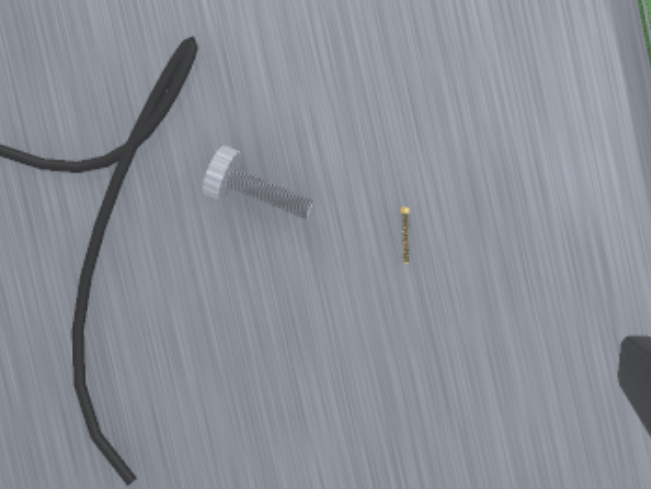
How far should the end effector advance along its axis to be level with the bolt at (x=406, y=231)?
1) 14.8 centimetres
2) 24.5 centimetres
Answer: 2) 24.5 centimetres
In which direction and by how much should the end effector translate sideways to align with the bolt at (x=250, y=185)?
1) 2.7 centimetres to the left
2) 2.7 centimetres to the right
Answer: 1) 2.7 centimetres to the left
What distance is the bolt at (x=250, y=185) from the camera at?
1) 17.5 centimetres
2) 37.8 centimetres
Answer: 2) 37.8 centimetres
